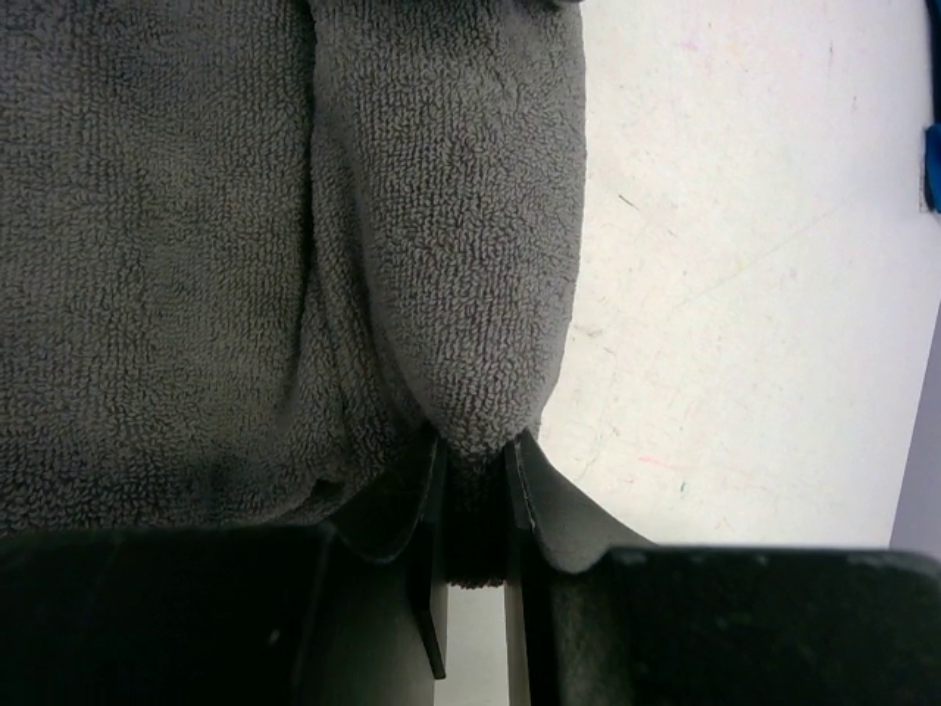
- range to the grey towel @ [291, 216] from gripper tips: 7.4 centimeters
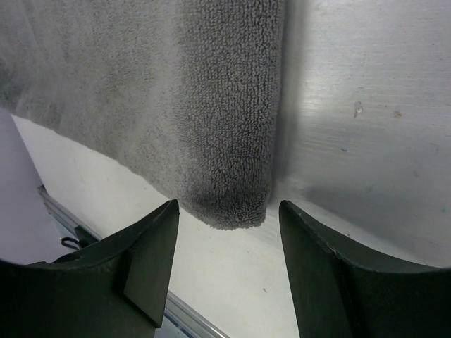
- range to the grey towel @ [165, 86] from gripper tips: 8.2 centimeters
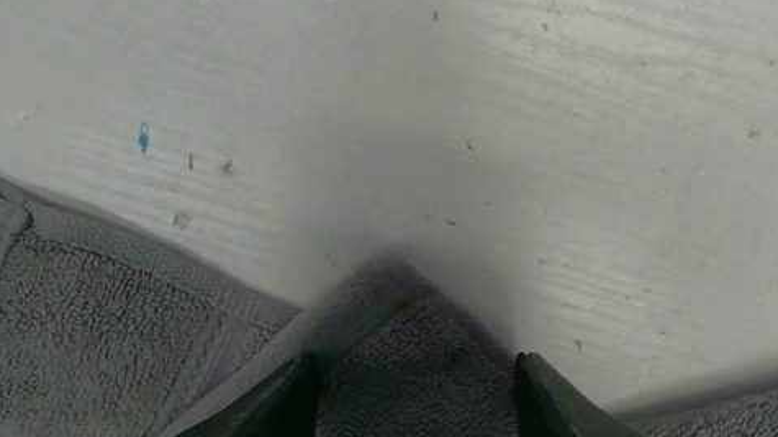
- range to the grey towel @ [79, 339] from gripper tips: 8.0 centimeters
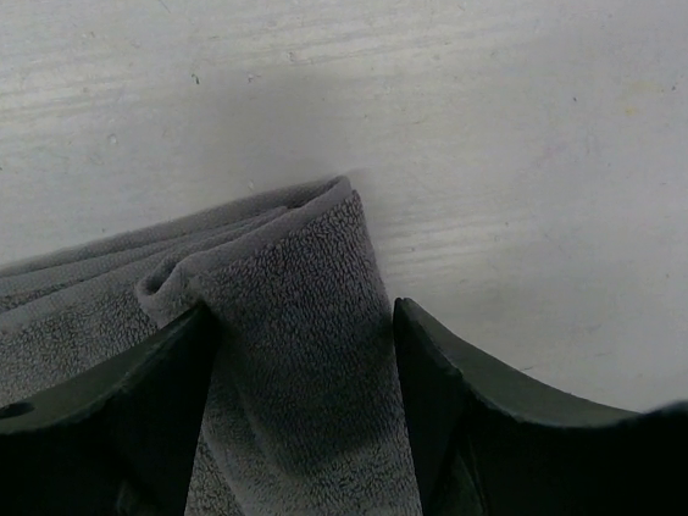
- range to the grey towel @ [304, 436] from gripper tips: 4.3 centimeters
